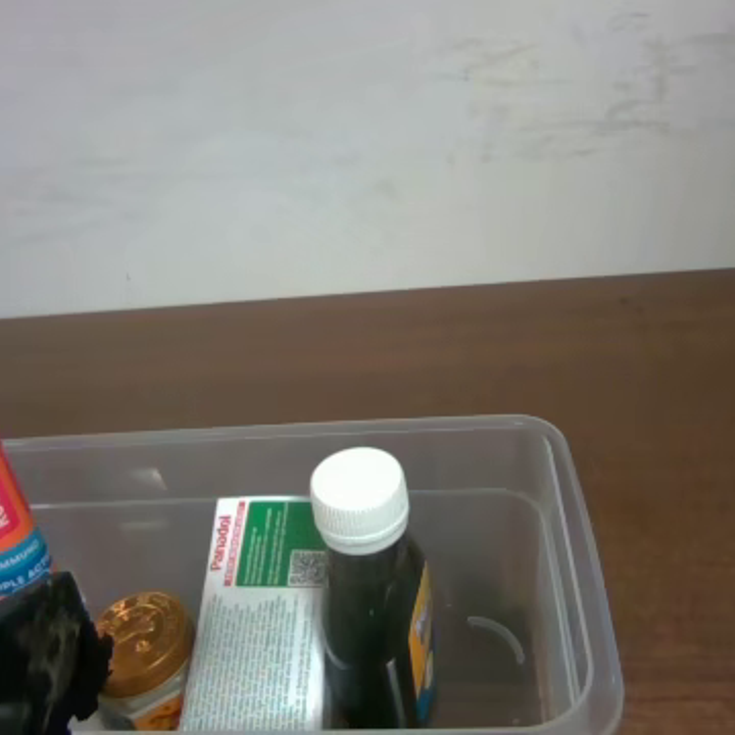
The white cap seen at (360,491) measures 1.1 inches across.
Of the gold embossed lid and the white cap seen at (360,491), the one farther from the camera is the gold embossed lid.
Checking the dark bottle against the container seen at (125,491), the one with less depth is the dark bottle.
